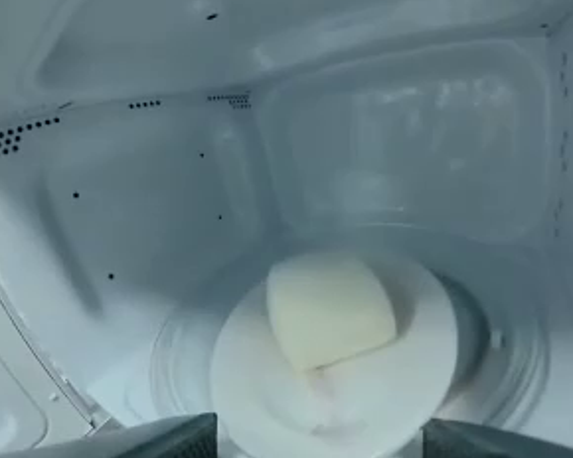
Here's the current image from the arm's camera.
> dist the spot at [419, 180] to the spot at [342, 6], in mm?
Roughly 157 millimetres in a straight line.
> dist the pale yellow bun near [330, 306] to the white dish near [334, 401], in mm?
Roughly 43 millimetres in a straight line.
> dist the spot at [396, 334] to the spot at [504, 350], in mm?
Roughly 64 millimetres in a straight line.
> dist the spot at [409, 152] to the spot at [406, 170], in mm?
Roughly 17 millimetres in a straight line.
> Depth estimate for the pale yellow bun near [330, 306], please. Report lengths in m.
0.133 metres.
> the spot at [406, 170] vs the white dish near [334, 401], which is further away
Farther: the spot at [406, 170]
